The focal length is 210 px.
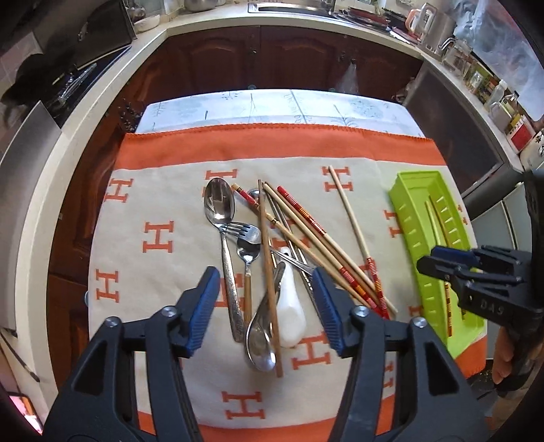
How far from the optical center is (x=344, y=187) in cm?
29.6

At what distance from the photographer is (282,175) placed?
299 millimetres

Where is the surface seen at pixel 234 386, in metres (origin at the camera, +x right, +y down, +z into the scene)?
(-0.038, 0.199, 0.177)

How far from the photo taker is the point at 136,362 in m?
0.175

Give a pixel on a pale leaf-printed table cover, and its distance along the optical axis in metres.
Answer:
[272, 109], 0.375 metres

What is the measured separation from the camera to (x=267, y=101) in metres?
0.385

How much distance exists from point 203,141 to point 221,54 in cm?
57.9

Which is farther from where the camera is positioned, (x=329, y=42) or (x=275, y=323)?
(x=329, y=42)

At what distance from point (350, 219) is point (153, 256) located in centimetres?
26.8

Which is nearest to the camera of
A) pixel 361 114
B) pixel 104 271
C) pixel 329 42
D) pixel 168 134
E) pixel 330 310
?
pixel 330 310

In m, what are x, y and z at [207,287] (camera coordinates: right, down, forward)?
(-0.030, 0.037, 0.098)

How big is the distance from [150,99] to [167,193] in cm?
46.8

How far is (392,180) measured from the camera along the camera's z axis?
1.018 ft

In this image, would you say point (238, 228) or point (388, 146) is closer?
point (238, 228)

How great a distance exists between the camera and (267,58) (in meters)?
0.657

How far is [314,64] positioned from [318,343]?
917 millimetres

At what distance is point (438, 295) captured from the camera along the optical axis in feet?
0.620

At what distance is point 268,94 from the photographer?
39.9cm
